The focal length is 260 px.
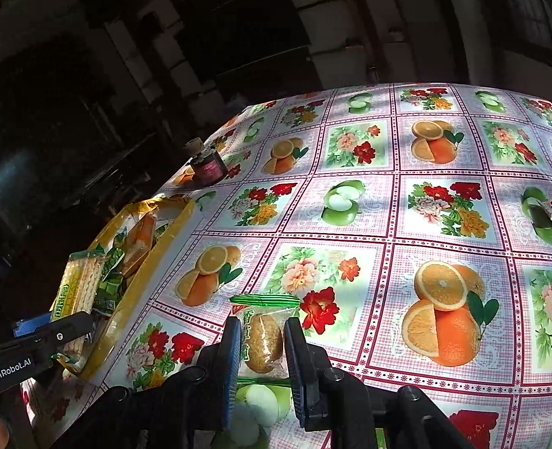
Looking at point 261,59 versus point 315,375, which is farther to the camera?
point 261,59

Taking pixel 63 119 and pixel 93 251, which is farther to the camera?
pixel 63 119

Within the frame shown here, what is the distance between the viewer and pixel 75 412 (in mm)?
172

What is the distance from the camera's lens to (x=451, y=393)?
110mm

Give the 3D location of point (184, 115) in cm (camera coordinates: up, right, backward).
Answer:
(138.0, -110.0, -286.0)

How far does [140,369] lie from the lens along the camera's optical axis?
8.11 inches

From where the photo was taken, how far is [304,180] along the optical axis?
0.369m

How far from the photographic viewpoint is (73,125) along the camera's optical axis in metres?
2.370

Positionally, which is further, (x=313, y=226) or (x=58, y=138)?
(x=58, y=138)

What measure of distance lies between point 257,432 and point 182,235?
278 millimetres

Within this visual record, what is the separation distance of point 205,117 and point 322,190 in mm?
2935

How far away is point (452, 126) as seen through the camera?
0.956ft

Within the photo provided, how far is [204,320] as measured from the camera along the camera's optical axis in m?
0.234

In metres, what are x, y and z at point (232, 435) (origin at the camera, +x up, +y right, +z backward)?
(-0.149, -0.029, -0.137)

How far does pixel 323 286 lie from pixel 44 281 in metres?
3.091

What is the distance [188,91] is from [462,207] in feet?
10.174

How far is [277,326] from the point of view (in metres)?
0.116
